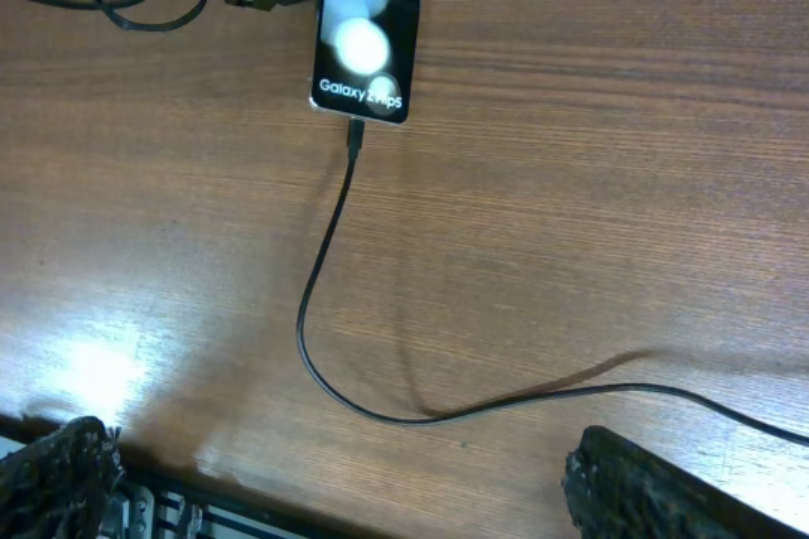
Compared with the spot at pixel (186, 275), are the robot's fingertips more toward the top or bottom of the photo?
The robot's fingertips are closer to the bottom edge than the spot at pixel (186, 275).
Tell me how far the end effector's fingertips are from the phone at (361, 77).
My estimate: 29.5 centimetres.
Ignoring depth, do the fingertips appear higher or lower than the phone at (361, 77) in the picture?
The fingertips are lower in the picture.
